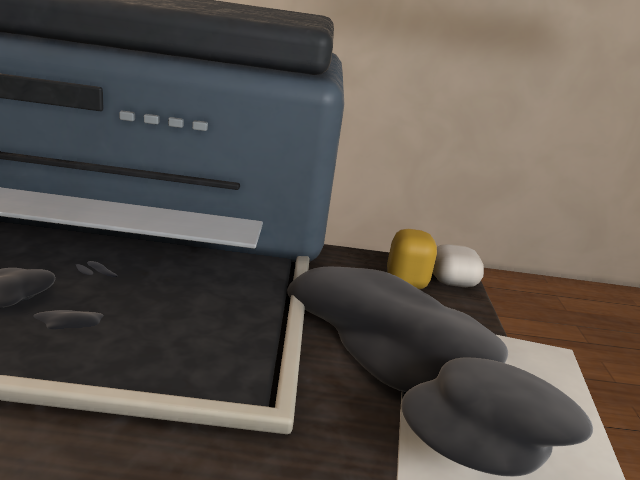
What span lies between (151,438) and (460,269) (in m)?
0.772

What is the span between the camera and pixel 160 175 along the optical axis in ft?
3.963

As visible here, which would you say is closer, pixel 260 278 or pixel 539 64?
pixel 260 278

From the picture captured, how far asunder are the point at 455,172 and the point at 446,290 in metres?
1.747

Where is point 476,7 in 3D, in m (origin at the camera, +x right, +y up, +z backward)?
(0.721, 1.071, -2.608)

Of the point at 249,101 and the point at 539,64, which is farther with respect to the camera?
the point at 539,64

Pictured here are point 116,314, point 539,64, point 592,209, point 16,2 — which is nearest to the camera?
point 116,314

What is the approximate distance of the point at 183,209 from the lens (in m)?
1.253

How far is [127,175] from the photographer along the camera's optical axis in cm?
121.1

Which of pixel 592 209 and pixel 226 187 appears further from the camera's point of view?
pixel 592 209

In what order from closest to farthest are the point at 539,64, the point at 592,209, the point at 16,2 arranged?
the point at 16,2, the point at 539,64, the point at 592,209

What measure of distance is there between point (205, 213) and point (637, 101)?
2.434 metres

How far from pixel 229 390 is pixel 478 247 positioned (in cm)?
246.7

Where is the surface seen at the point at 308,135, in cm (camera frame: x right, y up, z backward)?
(-2.4, 21.7, -117.5)

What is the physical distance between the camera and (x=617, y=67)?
8.868 feet

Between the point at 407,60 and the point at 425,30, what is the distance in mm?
155

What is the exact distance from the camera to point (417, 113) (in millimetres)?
2821

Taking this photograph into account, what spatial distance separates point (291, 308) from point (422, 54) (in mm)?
1979

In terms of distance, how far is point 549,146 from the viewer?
287.3 cm

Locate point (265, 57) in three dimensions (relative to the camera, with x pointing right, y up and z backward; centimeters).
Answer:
(-11.0, 36.8, -114.1)

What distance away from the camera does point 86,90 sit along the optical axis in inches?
44.85

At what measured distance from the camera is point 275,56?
1139 mm

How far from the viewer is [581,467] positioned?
85.4cm
